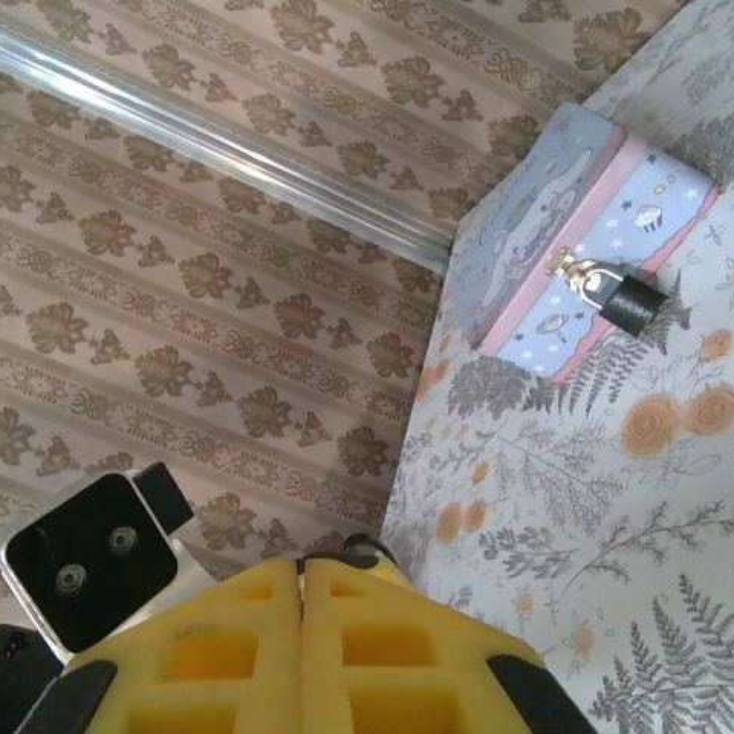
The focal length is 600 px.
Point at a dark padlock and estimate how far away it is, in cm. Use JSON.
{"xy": [620, 297], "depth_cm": 38.4}
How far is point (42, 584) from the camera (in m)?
0.17
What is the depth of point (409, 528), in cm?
60.0
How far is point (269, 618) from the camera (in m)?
0.07
